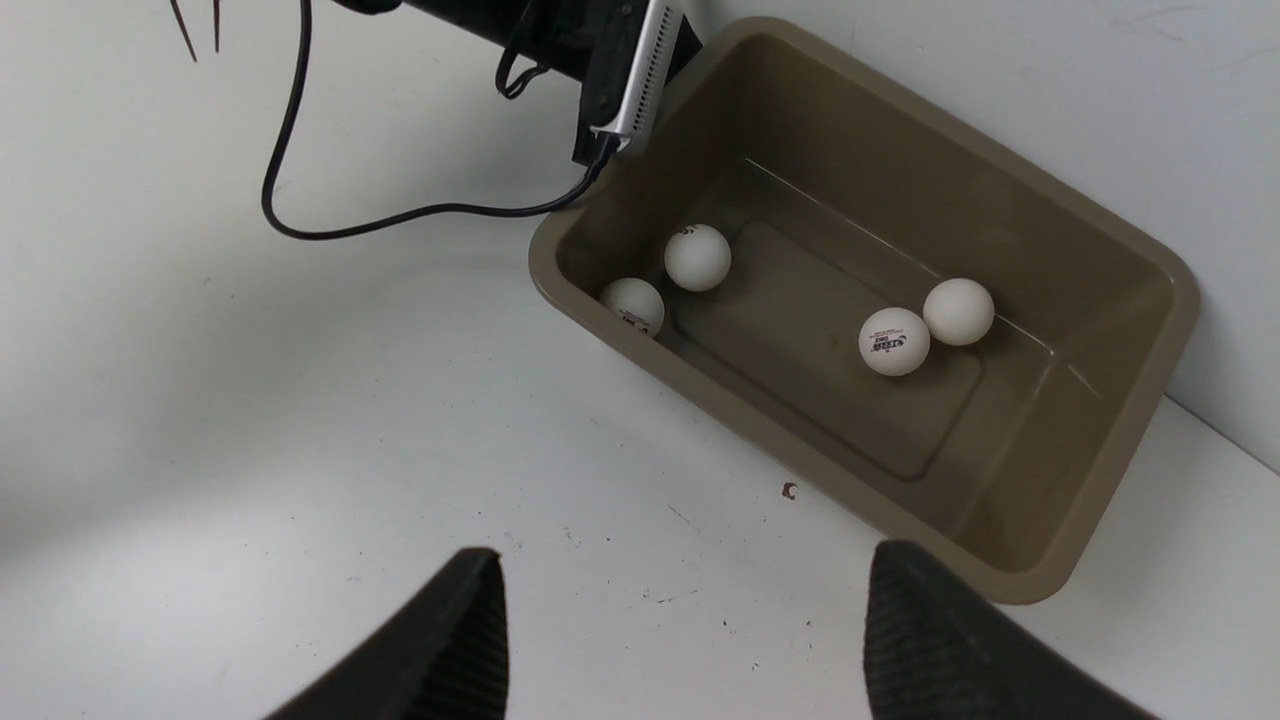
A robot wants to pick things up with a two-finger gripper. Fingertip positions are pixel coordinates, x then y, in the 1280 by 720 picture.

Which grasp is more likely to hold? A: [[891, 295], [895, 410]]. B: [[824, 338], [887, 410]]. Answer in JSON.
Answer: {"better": "A", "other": "slips"}

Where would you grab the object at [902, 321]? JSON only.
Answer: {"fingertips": [[845, 321], [929, 380]]}

